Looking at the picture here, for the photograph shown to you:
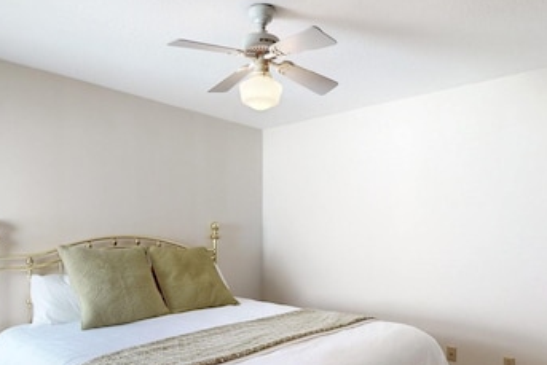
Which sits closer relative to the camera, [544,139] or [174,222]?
[544,139]

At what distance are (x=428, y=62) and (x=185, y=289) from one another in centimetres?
233

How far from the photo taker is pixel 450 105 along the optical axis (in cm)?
356

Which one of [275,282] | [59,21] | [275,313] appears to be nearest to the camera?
[59,21]

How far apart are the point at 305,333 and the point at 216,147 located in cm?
249

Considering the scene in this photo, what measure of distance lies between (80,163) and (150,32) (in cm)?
124

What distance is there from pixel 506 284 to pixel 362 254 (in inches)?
47.1

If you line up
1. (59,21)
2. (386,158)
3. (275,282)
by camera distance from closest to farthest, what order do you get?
(59,21) < (386,158) < (275,282)

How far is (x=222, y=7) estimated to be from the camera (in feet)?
7.69

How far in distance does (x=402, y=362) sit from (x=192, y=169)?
2677 mm

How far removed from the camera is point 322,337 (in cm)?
231

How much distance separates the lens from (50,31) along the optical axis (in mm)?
2586

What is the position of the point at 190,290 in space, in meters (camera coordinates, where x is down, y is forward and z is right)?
(0.83, 3.17, -0.63)

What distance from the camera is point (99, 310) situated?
2.59 m

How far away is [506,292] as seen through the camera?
3.14 metres

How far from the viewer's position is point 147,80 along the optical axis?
338 cm

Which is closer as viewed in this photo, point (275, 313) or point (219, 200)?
point (275, 313)

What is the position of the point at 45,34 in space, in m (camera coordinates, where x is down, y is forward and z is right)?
(-0.84, 2.62, -1.34)

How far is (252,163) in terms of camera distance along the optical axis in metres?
4.75

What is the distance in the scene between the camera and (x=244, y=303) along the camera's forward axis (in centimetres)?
342

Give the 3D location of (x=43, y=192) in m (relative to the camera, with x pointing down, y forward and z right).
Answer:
(0.08, 3.06, -1.65)

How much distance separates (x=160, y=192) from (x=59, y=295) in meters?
1.35
